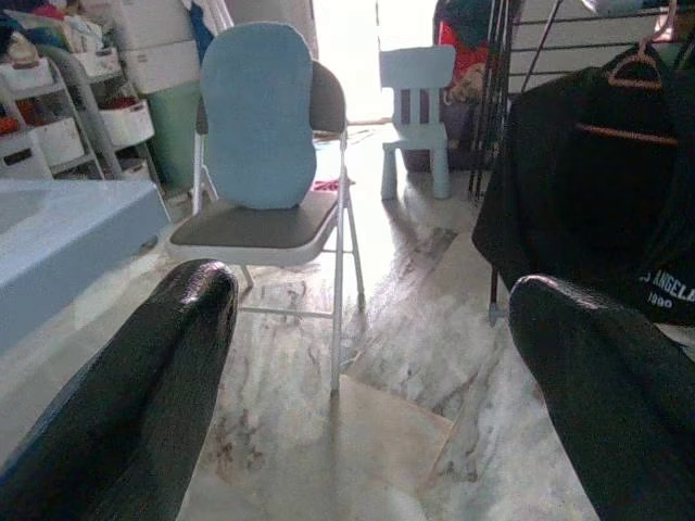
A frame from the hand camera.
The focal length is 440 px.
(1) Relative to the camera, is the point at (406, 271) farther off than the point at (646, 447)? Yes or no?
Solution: yes
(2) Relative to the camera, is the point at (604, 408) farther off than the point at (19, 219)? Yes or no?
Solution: no
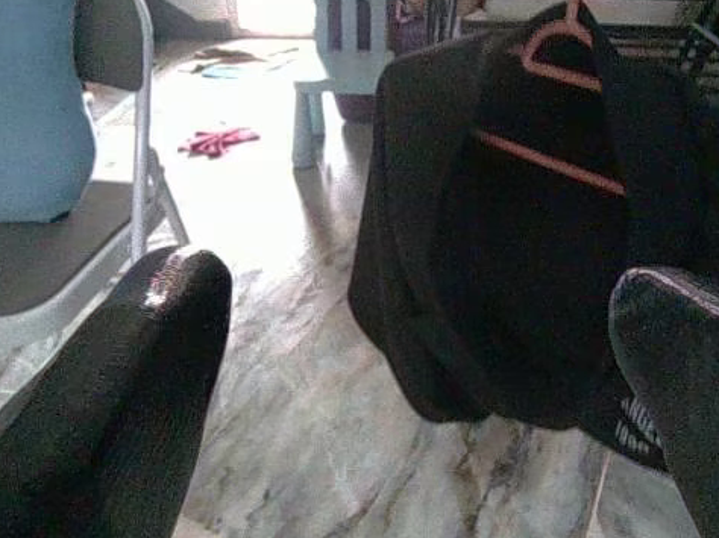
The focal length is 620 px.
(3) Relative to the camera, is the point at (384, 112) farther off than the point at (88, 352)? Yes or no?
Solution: yes
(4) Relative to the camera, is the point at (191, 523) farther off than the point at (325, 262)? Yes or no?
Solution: no
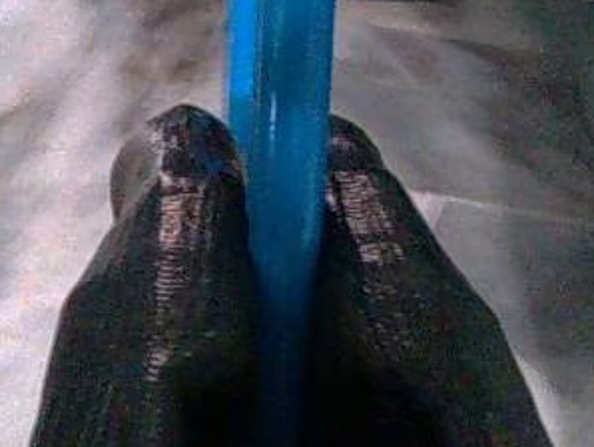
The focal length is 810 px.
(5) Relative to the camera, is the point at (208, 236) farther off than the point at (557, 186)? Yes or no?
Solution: no
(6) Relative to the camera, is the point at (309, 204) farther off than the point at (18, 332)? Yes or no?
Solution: no
